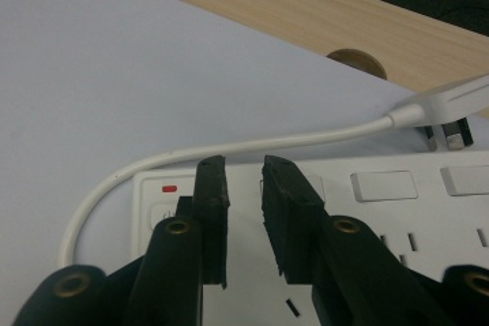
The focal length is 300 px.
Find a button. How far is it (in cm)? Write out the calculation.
Pixel: (383, 186)
Opposite edges: (353, 188), (415, 184)
Size in the image = sqrt((415 - 353)^2 + (188 - 184)^2) = 62 px
Actual size: about 3.0 cm
Distance from the camera = focal length * actual size / size in the image = 300 * 3.0 / 62 = 14.5 cm
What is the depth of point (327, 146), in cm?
17.7
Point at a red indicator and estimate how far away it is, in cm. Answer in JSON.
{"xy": [168, 188], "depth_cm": 14.1}
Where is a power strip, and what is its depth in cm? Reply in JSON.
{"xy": [442, 229], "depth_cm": 13.2}
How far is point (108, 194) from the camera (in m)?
0.168
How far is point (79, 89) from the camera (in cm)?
19.7
